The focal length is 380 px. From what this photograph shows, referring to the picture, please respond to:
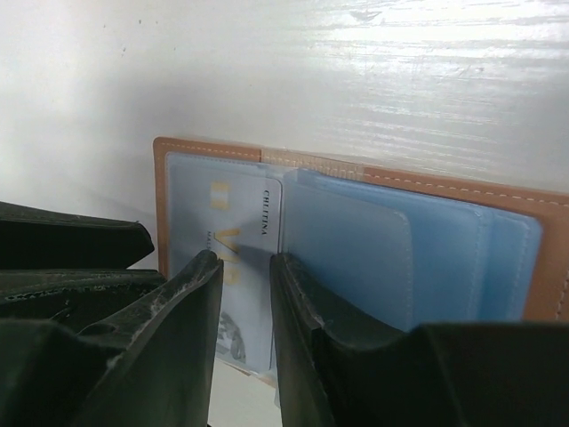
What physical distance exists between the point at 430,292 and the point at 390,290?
12mm

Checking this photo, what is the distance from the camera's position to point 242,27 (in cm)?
14.1

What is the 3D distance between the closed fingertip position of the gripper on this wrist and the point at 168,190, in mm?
57

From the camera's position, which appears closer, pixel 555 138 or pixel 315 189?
pixel 555 138

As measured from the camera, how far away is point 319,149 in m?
0.136

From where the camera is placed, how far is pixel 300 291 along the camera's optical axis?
99 millimetres

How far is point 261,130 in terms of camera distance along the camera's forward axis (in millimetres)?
147

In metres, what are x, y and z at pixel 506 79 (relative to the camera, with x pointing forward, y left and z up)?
(0.103, -0.057, 0.035)

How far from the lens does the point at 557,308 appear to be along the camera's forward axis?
10.7 cm

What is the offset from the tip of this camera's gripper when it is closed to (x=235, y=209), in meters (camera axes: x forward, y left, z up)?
(0.010, 0.005, 0.019)

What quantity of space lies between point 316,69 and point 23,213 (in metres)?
0.129

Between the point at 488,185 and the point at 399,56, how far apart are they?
0.147 ft

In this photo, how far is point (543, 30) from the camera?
0.097 metres

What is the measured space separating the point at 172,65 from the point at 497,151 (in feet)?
0.428

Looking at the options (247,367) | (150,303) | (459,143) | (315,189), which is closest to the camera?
(150,303)

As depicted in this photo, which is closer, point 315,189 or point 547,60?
point 547,60

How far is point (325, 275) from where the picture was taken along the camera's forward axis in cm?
14.1

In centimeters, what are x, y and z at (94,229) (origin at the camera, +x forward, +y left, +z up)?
(16.1, 8.3, -0.7)

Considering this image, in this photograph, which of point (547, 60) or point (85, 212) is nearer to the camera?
point (547, 60)

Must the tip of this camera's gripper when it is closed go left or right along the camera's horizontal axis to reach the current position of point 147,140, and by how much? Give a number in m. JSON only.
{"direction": "left", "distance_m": 0.053}

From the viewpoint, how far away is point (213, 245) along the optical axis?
0.170 meters

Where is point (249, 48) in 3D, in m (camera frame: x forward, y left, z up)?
(0.142, 0.013, 0.061)

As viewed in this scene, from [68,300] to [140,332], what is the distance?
3.05 inches

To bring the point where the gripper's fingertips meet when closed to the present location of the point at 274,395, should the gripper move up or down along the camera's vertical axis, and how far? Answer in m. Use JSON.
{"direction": "down", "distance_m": 0.067}

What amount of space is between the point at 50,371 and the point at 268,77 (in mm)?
127

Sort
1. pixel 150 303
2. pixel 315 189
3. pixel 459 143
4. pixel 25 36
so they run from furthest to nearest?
pixel 25 36 → pixel 315 189 → pixel 459 143 → pixel 150 303

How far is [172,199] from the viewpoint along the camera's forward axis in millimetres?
178
